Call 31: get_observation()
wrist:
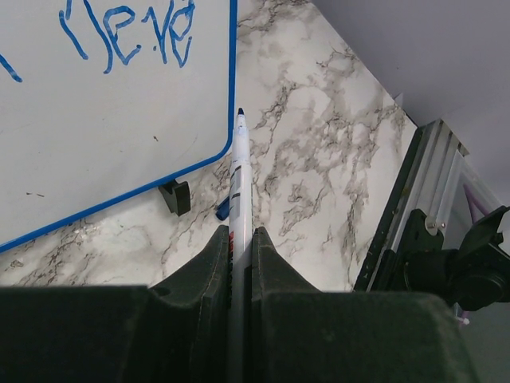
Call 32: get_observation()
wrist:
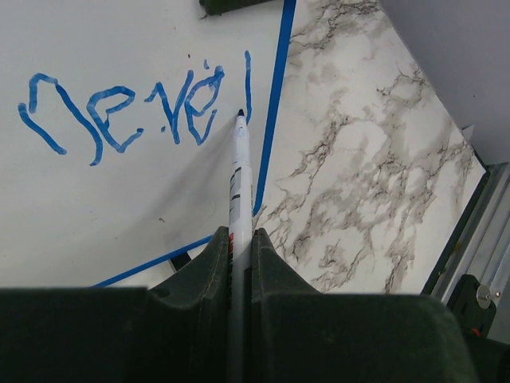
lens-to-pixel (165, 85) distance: 0.122 meters
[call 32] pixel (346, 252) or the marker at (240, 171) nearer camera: the marker at (240, 171)
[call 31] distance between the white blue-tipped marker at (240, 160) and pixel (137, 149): 0.115 meters
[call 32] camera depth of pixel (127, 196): 0.152 meters
